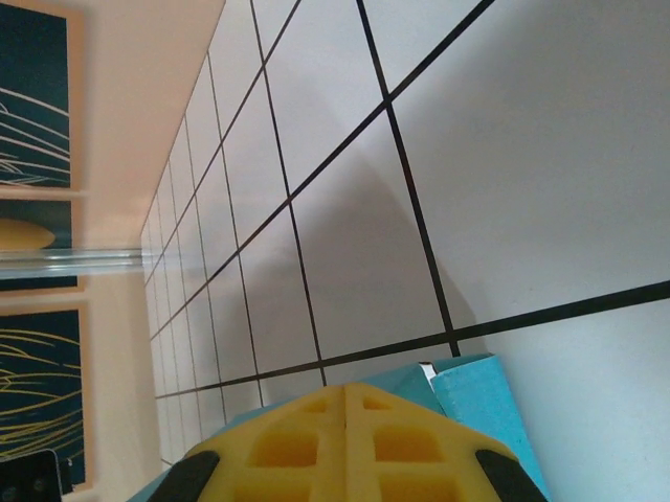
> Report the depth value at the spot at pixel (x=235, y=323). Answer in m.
Approximately 0.350 meters
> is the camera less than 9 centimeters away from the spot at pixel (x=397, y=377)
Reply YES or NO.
NO
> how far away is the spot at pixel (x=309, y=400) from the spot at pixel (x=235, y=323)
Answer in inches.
Approximately 11.1 inches
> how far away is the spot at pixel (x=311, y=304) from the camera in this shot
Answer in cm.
Approximately 23.8 centimeters
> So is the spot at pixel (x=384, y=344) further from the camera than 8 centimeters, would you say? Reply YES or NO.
YES
